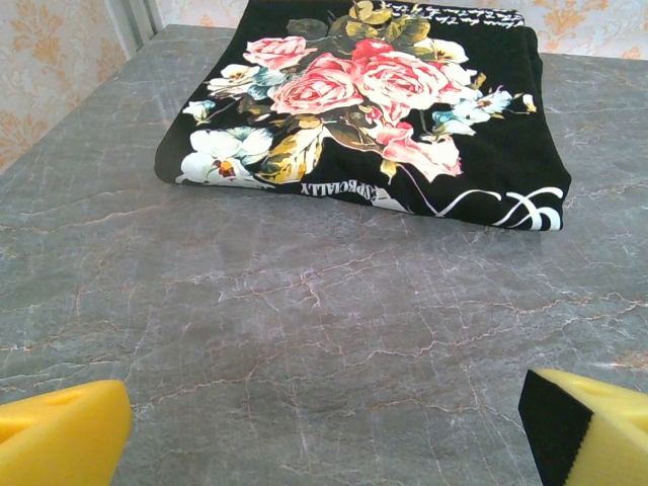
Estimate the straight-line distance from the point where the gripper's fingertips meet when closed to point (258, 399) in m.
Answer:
0.083

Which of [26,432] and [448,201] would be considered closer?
[26,432]

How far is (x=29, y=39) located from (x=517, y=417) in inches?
17.17

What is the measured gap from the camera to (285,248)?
219 millimetres

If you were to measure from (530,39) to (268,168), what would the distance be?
239 mm

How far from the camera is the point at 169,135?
0.793 feet

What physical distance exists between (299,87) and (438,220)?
0.127 meters

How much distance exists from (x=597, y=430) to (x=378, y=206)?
0.175 meters

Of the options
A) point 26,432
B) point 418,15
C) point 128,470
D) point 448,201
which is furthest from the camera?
point 418,15

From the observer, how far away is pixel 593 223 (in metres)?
0.228

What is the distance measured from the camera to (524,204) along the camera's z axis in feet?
0.673

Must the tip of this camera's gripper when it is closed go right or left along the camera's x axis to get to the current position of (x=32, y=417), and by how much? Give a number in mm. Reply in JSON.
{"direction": "left", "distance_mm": 54}

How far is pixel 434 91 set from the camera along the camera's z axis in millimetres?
273

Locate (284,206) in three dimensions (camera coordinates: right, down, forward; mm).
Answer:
(-21, -23, 241)

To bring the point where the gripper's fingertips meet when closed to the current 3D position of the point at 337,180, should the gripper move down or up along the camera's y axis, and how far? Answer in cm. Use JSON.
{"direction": "up", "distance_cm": 7.0}

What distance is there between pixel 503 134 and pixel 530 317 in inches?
4.57

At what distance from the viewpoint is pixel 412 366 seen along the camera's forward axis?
0.572ft

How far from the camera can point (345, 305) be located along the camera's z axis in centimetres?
19.5

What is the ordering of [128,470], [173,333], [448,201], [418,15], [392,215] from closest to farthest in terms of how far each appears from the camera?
[128,470], [173,333], [448,201], [392,215], [418,15]

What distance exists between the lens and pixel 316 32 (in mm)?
317

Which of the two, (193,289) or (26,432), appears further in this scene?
(193,289)

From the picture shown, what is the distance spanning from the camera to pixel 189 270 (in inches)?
8.28

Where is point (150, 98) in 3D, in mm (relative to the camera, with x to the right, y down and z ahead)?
(-139, -120, 327)

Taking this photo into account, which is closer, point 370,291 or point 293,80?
point 370,291

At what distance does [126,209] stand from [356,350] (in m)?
0.164

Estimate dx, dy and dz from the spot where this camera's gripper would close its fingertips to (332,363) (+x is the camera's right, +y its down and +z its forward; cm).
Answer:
(0.5, 1.8, 8.2)

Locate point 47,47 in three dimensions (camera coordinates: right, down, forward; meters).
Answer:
(-0.239, -0.173, 0.346)
